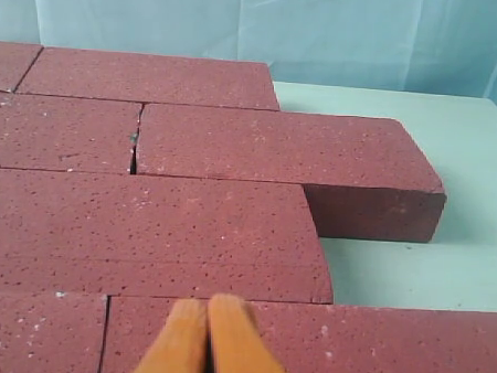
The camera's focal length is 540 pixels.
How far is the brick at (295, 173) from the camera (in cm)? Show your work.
True span ~ 23.0 cm
Endpoints: (137, 163), (441, 183)
Span in the image = sqrt((441 - 137)**2 + (183 - 163)**2) = 305 px
Depth = focal length * true span / span in the image = 540 * 23.0 / 305 = 40.7 cm
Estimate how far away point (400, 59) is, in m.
0.692
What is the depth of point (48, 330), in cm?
26.8
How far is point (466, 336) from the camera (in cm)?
29.0
